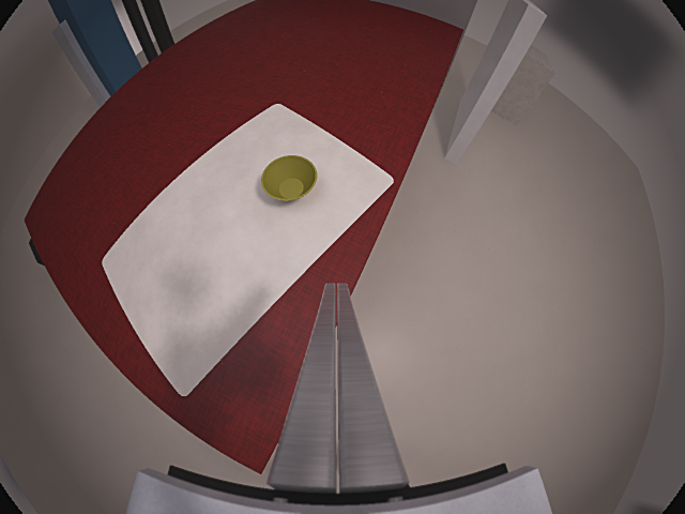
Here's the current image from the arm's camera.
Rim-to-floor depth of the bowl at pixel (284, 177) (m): 0.032
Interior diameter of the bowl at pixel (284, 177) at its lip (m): 0.080
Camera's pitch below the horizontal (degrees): 71
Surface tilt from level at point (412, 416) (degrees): 0
